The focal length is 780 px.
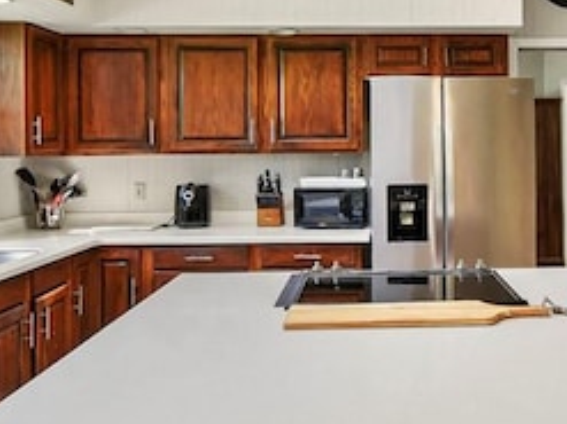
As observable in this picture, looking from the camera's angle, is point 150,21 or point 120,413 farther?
point 150,21

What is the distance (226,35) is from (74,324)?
1728 mm

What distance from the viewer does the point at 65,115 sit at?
174 inches

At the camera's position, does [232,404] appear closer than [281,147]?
Yes

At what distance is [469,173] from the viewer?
3.96 m

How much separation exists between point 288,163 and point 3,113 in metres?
1.60

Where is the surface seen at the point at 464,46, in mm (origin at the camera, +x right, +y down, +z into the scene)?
(1029, -936, 4246)

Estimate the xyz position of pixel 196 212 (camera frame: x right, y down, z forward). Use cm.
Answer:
(-49, -1, 453)

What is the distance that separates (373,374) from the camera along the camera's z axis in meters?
1.47

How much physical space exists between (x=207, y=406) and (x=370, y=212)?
2809mm

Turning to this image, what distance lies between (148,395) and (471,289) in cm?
111

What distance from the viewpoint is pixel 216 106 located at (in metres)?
4.36

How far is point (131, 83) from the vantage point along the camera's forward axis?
4.40 meters

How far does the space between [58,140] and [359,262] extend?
1763 millimetres

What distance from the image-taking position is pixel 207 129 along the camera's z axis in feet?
14.4

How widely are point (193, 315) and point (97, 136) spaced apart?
2638mm

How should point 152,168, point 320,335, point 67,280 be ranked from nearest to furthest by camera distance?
point 320,335, point 67,280, point 152,168

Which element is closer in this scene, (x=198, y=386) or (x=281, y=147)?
(x=198, y=386)

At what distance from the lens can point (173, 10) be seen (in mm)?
4176

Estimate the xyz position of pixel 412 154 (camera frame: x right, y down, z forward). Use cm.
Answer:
(67, -30, 399)

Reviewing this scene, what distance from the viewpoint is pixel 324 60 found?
4.30 m

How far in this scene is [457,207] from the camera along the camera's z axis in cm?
399

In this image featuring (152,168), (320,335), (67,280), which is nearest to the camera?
(320,335)
